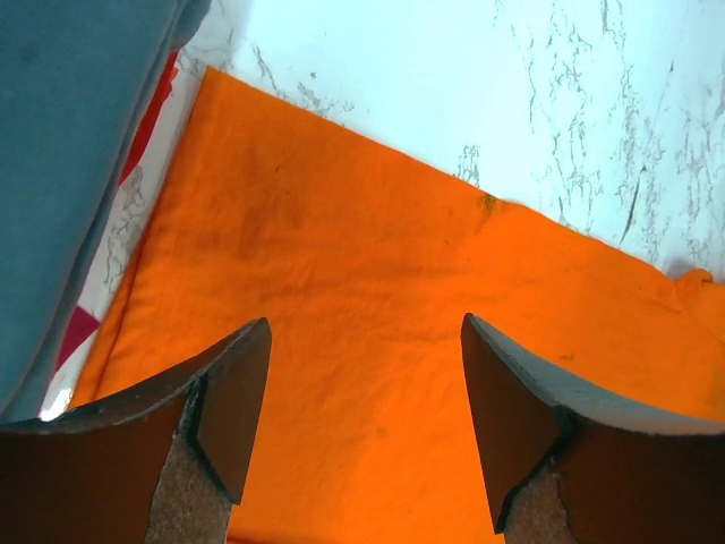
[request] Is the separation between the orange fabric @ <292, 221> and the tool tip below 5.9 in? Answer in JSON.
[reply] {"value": true}
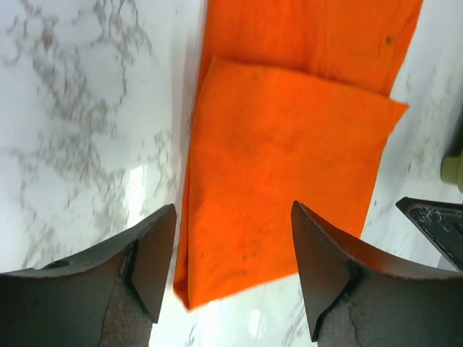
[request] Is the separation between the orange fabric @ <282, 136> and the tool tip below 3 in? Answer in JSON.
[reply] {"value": false}
